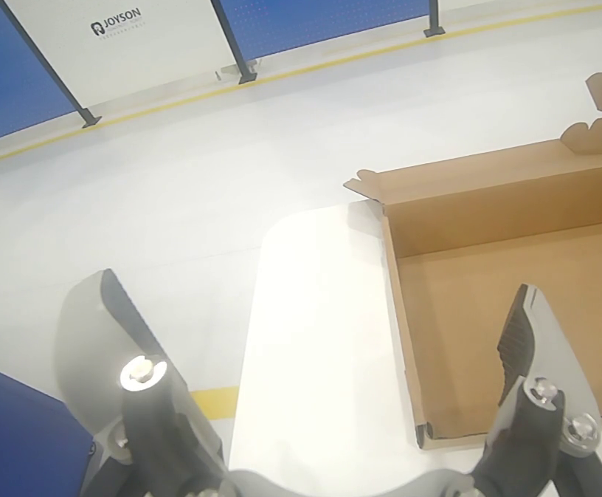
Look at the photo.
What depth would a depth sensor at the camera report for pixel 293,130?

approximately 2.23 metres

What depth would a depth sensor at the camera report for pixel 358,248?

approximately 0.44 metres

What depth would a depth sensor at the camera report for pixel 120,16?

approximately 2.75 metres

